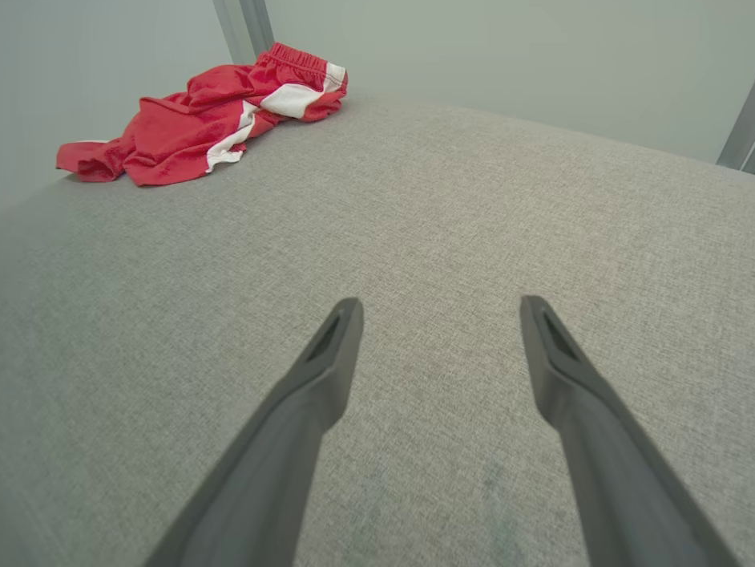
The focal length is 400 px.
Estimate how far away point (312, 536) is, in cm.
15.4
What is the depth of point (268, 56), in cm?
40.2
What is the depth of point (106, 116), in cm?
67.7
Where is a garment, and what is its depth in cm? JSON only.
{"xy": [194, 126], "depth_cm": 36.5}
